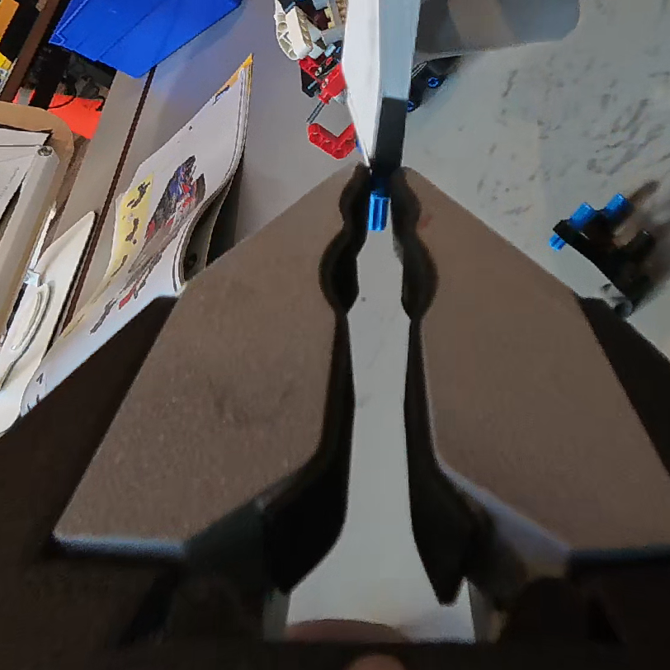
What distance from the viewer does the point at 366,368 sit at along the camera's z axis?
0.266 metres

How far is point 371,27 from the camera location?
134mm

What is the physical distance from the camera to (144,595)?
0.066m

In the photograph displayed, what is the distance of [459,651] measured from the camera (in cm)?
5.6

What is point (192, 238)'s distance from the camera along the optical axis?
0.409 meters

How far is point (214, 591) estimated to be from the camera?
6.5 cm
